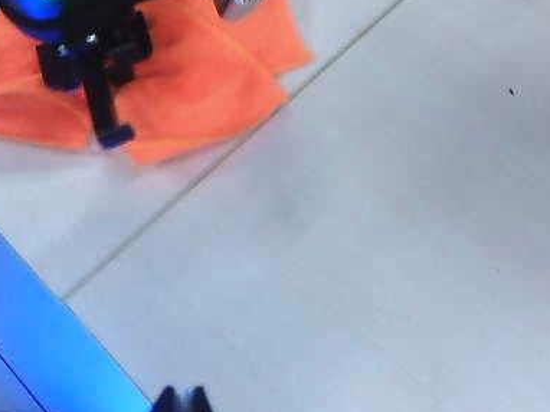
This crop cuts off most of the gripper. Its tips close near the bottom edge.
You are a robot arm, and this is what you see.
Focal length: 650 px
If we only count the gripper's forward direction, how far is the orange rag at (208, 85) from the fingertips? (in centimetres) ~30.4 cm
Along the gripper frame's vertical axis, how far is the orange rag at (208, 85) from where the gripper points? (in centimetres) down 10.3 cm
